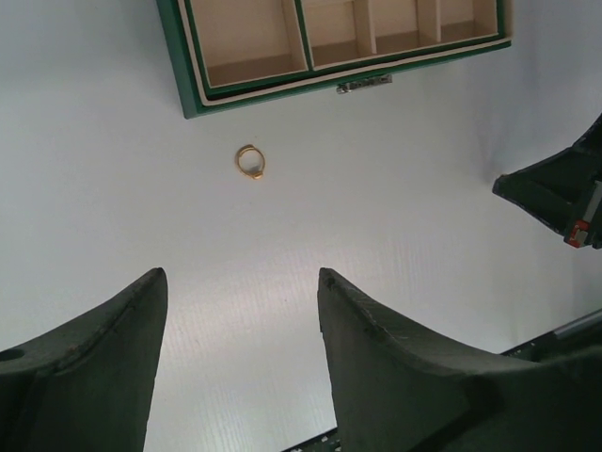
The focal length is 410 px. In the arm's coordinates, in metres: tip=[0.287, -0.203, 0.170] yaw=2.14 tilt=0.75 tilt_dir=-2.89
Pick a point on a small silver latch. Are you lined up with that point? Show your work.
Small silver latch: at (377, 80)
Spot straight below the gripper: (184, 216)
Gap right in the picture ≈ 0.127 m
Gap up in the picture ≈ 0.093 m
Picture right, in the arm's axes = (cos(yaw), sin(yaw)) = (cos(2.14), sin(2.14)) = (-0.539, 0.842)
Picture up, in the arm's axes = (-sin(yaw), cos(yaw)) = (-0.842, -0.539)
Move = gap right × picture right + gap up × picture up = 0.127 × (-0.539, 0.842) + 0.093 × (-0.842, -0.539) = (-0.147, 0.057) m
New position = tip + move = (0.287, -0.203) + (-0.147, 0.057) = (0.140, -0.146) m
Length of the move = √((-0.147)² + 0.057²) = 0.158 m
Lined up (within 0.02 m)? 0.158 ≥ 0.02, so no
